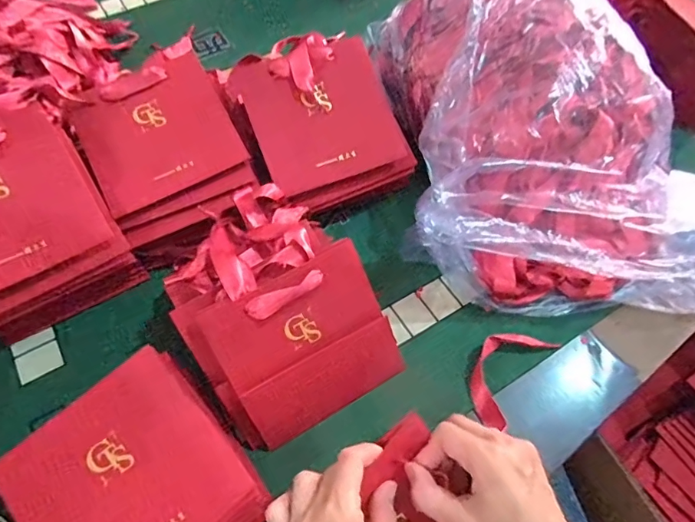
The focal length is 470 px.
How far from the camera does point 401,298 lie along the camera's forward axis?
18.60 inches

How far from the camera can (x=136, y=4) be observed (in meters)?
0.728

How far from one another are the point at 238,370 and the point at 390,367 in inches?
5.36

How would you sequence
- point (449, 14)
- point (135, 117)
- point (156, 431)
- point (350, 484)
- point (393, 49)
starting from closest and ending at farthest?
point (350, 484)
point (156, 431)
point (135, 117)
point (449, 14)
point (393, 49)

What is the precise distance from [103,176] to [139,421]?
231mm

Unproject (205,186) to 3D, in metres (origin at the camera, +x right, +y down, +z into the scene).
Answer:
(-0.142, -0.074, 0.464)

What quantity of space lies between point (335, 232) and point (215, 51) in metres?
0.350

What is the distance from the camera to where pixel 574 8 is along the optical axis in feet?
1.561

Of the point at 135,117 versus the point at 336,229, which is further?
the point at 336,229

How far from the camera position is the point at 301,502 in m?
0.331

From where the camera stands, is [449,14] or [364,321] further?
[449,14]

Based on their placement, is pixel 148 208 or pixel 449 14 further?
pixel 449 14

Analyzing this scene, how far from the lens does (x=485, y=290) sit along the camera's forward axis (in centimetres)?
46.1

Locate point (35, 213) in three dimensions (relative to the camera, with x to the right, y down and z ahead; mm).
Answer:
(-275, -42, 411)

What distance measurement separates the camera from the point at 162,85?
1.549 ft

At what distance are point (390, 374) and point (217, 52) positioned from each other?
51.8 cm

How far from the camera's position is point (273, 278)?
382 millimetres

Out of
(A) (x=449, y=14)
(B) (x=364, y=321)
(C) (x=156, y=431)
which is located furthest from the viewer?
(A) (x=449, y=14)

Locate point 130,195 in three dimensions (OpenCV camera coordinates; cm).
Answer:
(-20.7, -6.2, 44.4)

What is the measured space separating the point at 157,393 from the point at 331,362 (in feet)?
0.465

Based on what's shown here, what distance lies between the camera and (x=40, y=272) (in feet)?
1.338

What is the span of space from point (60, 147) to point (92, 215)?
66 millimetres

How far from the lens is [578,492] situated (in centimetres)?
50.9
